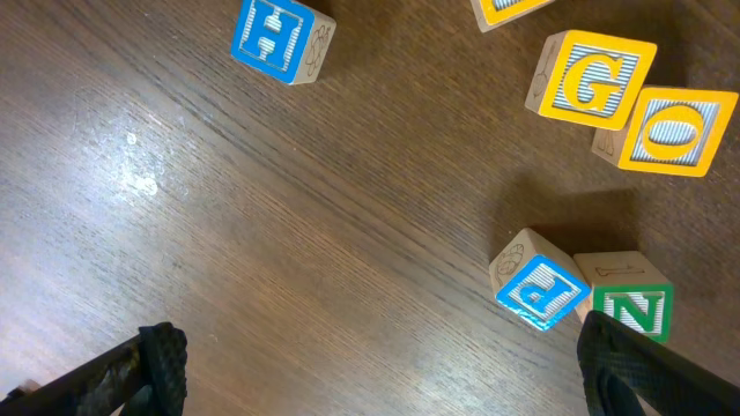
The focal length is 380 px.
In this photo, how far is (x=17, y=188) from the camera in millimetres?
251

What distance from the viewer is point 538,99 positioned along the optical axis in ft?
0.486

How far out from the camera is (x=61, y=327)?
0.291m

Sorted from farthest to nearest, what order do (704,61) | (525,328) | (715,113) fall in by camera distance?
1. (525,328)
2. (704,61)
3. (715,113)

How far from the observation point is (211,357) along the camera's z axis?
0.879 feet

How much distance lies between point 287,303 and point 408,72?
0.155m

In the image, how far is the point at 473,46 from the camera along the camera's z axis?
168 mm

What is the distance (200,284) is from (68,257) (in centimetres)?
10.4

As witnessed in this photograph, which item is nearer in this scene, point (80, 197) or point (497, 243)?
point (497, 243)

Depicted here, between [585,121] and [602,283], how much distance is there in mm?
72

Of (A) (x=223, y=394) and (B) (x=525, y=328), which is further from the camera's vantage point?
(A) (x=223, y=394)

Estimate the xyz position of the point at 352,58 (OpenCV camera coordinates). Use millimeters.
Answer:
(-9, -72, 180)

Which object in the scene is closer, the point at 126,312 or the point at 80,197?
the point at 80,197

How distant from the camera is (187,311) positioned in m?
0.257

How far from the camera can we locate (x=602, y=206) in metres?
0.179

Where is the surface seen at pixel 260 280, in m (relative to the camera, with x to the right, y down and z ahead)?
(-0.069, 0.045, 0.235)

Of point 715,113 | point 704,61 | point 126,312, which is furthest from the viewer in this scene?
point 126,312

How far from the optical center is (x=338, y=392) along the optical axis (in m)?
0.255

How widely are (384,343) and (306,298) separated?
0.182ft

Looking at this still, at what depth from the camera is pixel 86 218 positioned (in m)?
0.247

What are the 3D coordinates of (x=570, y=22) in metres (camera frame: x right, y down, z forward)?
(0.084, -0.079, 0.157)

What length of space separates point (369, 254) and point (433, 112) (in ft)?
0.280

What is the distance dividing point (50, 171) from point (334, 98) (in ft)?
0.650
